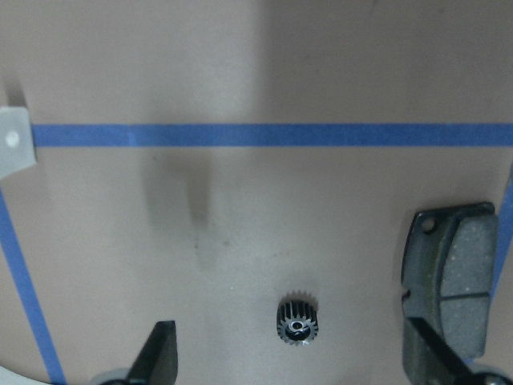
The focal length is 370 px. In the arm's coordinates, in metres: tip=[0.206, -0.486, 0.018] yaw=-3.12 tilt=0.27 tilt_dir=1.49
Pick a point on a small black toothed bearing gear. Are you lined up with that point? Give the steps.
Small black toothed bearing gear: at (296, 317)
Going straight down, the gripper lands at: (284, 278)
Offset right in the picture ~ 0.007 m
Offset up in the picture ~ -0.017 m
Picture right, in the arm's axes = (cos(yaw), sin(yaw)) = (cos(-3.12), sin(-3.12)) = (-1.000, -0.022)
Picture up, in the arm's axes = (-sin(yaw), cos(yaw)) = (0.022, -1.000)
Move = offset right * picture right + offset up * picture up = 0.007 * (-1.000, -0.022) + (-0.017) * (0.022, -1.000) = (-0.007, 0.017) m
Target = tip + move = (0.206, -0.486) + (-0.007, 0.017) = (0.199, -0.469) m
Distance to move = sqrt((-0.007)**2 + 0.017**2) = 0.018 m
Lined up (within 0.02 m)? 0.018 < 0.02, so yes
